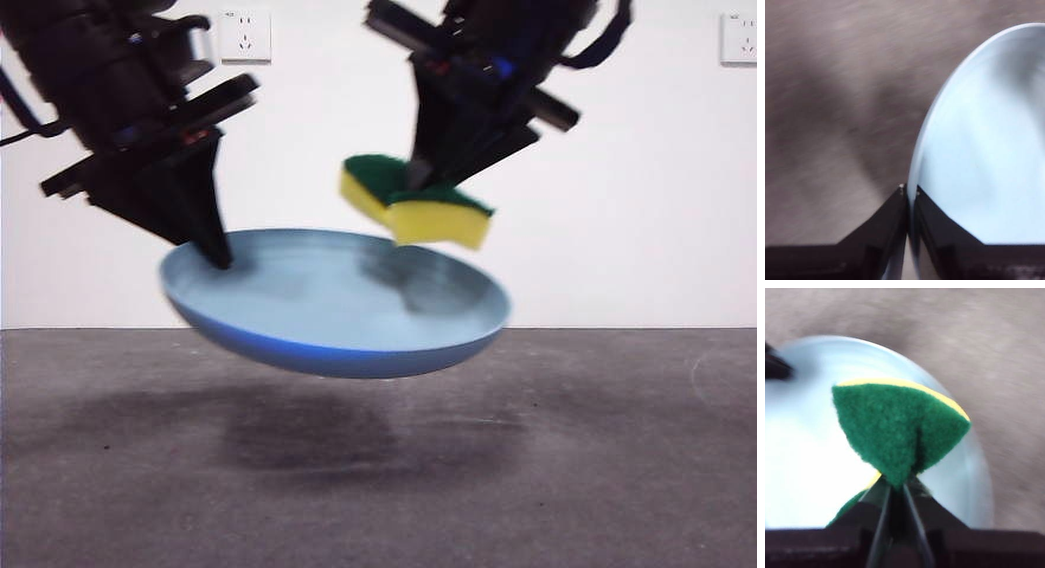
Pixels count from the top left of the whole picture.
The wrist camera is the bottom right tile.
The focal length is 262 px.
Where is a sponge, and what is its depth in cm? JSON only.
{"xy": [900, 424], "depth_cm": 12.5}
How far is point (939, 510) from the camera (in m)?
0.092
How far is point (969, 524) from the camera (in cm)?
24.6
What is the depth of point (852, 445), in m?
0.126
